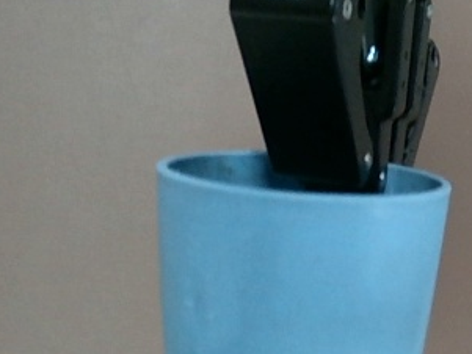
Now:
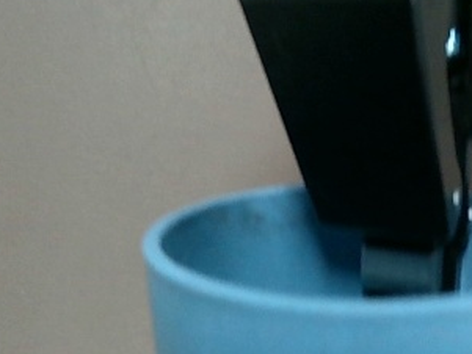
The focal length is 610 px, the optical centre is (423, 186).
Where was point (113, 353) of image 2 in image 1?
[79, 334]
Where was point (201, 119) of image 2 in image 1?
[177, 126]
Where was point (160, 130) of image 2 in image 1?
[139, 134]
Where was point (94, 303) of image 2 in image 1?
[65, 287]
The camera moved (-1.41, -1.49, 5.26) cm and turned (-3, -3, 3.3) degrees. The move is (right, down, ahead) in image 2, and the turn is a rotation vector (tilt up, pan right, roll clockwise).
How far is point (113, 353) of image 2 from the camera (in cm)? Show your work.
In image 1: (79, 334)
Lens distortion: small
Without the rotation = (79, 334) rotated by (3, 3, -3.3) degrees = (131, 315)
Shift in y = 315 - 353 = -38 px
Pixels from centre = 315 - 186 = 129 px
Depth = (focal length × move down - pixels from centre × move ahead) / shift = (610 × (-1.49) - 129 × 5.26) / (-38) = (-908.9 - 678.54) / (-38) = -1587.44 / (-38) = 41.8 cm
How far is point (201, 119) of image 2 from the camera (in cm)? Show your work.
In image 1: (177, 126)
Lens distortion: small
Without the rotation = (177, 126) rotated by (3, 3, -3.3) degrees = (208, 108)
Shift in y = 108 - 119 = -11 px
Pixels from centre = 108 - 186 = -78 px
Depth = (focal length × move down - pixels from centre × move ahead) / shift = (610 × (-1.49) - (-78) × 5.26) / (-11) = (-908.9 - (-410.28)) / (-11) = -498.62 / (-11) = 45.3 cm
